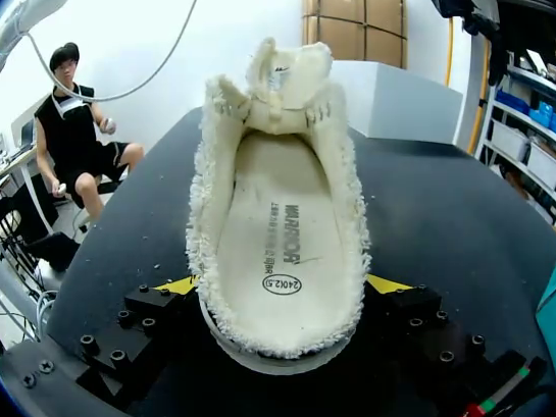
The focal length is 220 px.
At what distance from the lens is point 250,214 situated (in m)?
0.12

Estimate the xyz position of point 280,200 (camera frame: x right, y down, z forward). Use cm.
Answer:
(0.1, -0.5, 12.9)

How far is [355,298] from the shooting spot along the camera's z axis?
0.251 feet

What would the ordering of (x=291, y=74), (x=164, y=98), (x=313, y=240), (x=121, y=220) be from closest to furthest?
(x=313, y=240), (x=291, y=74), (x=121, y=220), (x=164, y=98)

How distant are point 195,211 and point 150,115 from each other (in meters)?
1.65

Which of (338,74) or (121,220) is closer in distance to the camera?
(121,220)

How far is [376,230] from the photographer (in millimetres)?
160

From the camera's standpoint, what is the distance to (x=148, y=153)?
0.29 meters

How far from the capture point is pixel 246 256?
4.01 inches

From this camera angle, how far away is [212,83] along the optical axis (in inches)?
3.76

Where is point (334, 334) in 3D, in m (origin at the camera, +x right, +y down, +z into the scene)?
(0.020, 0.046, 0.066)

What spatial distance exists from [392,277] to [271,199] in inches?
3.69

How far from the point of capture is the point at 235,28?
1026mm

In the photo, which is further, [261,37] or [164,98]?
[164,98]

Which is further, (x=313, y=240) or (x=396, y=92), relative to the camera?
(x=396, y=92)

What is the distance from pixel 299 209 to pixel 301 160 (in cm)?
4.0

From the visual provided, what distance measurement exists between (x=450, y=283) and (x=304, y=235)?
0.380 feet

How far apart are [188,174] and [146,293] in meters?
0.18

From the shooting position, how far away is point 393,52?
1.12 meters

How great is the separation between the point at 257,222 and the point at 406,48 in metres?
1.88

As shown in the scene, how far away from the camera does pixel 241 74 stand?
1.24 meters

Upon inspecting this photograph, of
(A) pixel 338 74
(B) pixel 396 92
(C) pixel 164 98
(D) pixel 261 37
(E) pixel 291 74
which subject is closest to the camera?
(E) pixel 291 74

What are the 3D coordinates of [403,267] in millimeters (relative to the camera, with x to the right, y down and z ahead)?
(87, 42, 128)
